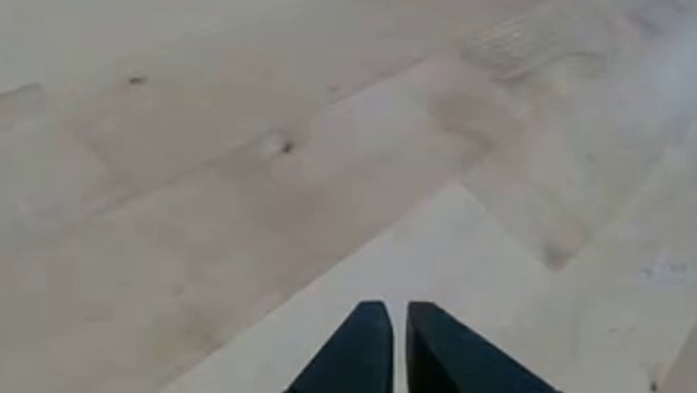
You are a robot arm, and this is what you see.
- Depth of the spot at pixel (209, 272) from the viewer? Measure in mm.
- approximately 184 millimeters
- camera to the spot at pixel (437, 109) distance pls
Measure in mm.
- approximately 268 millimeters
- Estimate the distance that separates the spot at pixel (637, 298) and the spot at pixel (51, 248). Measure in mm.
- approximately 191 millimeters
